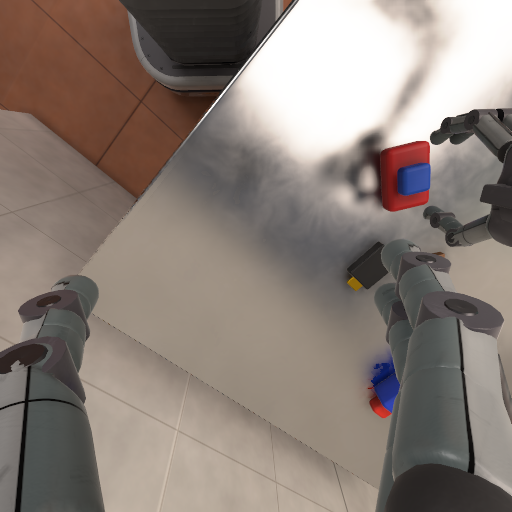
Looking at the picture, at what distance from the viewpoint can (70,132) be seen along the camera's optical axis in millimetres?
1146

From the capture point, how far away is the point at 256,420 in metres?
0.778

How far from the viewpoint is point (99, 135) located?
1.156 m

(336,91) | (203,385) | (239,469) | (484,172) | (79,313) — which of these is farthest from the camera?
(203,385)

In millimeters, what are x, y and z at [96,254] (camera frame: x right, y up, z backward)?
(-255, 2, -429)

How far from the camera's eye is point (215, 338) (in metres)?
0.503

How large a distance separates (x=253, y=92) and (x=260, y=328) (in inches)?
14.94

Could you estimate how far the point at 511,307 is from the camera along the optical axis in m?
0.508

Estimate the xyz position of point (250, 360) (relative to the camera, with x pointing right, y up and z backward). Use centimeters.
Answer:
(-1.1, -20.6, -52.8)

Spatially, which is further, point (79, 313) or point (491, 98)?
point (491, 98)

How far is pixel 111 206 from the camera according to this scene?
41.29 inches

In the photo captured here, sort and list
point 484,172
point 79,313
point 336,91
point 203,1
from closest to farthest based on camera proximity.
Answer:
point 79,313
point 336,91
point 484,172
point 203,1

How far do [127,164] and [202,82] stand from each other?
21.17 inches

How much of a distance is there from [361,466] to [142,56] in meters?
1.333

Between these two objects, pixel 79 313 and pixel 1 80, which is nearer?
pixel 79 313

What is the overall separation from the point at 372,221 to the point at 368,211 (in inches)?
0.74

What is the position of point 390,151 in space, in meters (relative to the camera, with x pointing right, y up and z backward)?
(0.182, 0.142, -0.363)

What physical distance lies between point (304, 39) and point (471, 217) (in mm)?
369

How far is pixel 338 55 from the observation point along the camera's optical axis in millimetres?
341

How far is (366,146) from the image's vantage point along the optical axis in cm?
38.4

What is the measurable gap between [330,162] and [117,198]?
101.9cm

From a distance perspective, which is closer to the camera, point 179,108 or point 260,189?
point 260,189

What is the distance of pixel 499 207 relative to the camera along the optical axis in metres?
0.215
